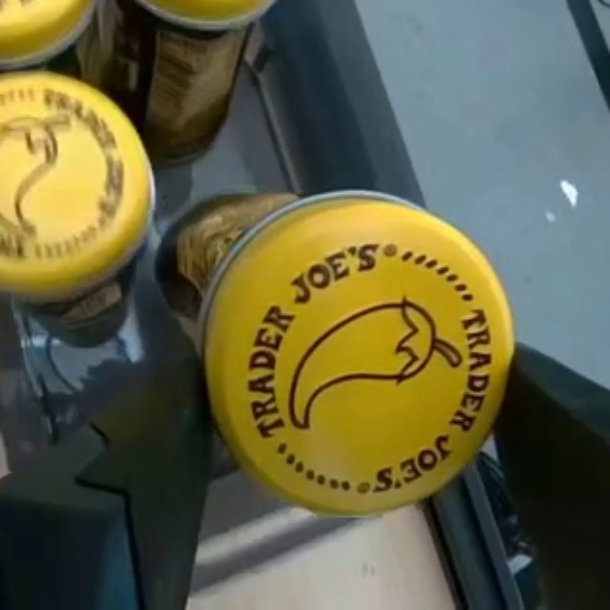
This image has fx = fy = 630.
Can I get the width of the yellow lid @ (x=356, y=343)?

Approximately 46 mm.

